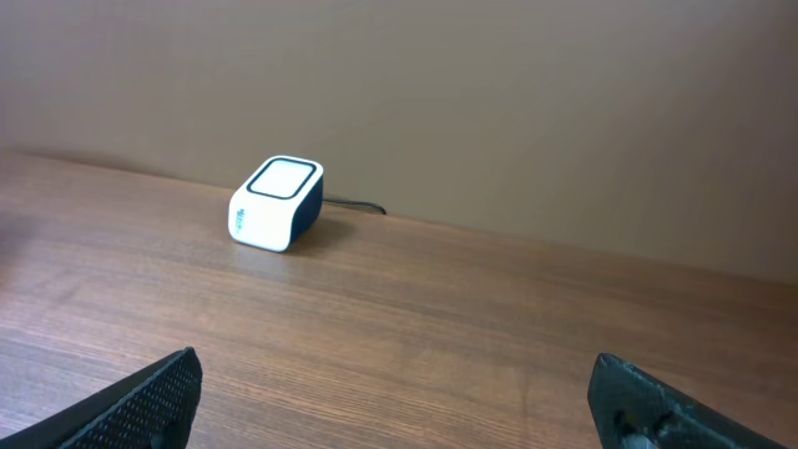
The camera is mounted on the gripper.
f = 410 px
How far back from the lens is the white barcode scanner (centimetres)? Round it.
about 50 centimetres
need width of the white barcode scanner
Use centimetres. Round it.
about 11 centimetres
